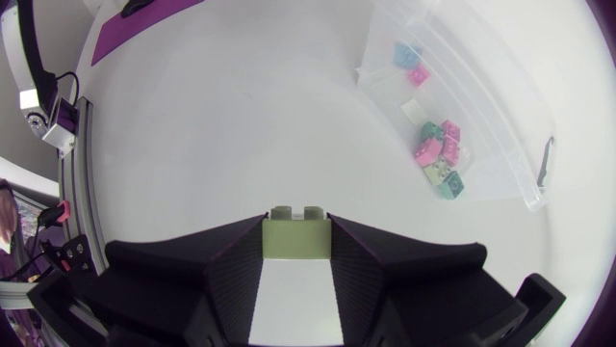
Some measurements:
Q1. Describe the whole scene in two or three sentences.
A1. A black two-fingered gripper holds a pale green toy brick above a plain white surface. To the upper right is a translucent container with several pink, teal and pale bricks in it. Along the left edge are metal rails, cables and other equipment.

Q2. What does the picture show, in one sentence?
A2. A black gripper holds a pale green brick over a white table, near a clear container of small colourful bricks.

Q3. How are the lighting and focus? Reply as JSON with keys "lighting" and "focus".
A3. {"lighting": "bright, with a slight purple tint near the edges", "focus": "somewhat soft"}

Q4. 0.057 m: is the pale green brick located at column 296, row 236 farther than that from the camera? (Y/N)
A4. Y.

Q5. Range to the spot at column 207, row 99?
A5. Roughly 0.300 m.

